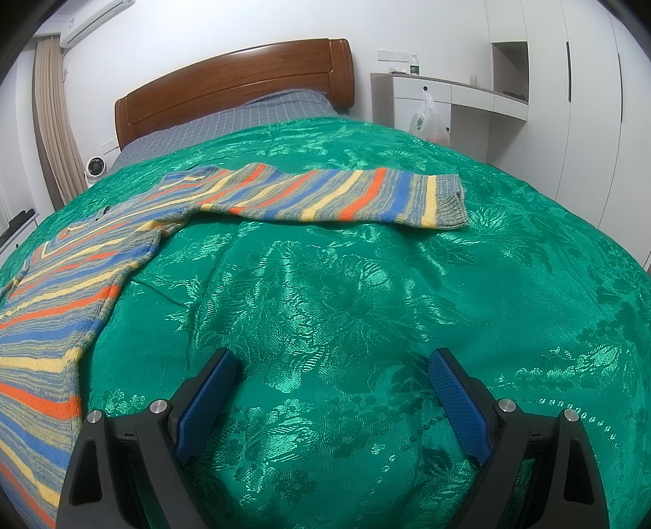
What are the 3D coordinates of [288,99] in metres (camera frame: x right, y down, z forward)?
(-0.231, -1.012, 1.342)

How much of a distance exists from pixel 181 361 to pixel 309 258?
0.297 feet

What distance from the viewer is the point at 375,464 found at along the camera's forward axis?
0.066 metres

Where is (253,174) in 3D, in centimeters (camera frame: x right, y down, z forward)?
(-8.7, -10.9, 29.0)

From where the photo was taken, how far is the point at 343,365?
100 millimetres

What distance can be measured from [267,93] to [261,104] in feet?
0.611

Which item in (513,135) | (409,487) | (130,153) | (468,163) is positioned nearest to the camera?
(409,487)

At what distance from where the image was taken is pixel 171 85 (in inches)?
51.06

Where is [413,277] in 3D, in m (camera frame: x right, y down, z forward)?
(0.047, 0.007, 0.133)

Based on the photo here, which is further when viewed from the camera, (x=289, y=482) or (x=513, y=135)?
(x=513, y=135)

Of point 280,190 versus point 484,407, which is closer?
point 484,407

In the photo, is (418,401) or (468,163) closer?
(418,401)

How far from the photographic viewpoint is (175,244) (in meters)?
0.190

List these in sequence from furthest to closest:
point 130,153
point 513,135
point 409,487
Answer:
point 513,135 → point 130,153 → point 409,487

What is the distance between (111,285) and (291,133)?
0.557 m

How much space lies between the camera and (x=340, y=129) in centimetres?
49.9

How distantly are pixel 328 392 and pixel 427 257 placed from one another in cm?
9.6

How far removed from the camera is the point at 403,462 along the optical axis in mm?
66

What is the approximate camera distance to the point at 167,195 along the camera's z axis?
0.296m

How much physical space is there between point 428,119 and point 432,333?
5.358ft

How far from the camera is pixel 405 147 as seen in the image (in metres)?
0.329

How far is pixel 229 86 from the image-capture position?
4.562 feet

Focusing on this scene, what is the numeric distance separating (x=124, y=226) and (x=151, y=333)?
0.212 m
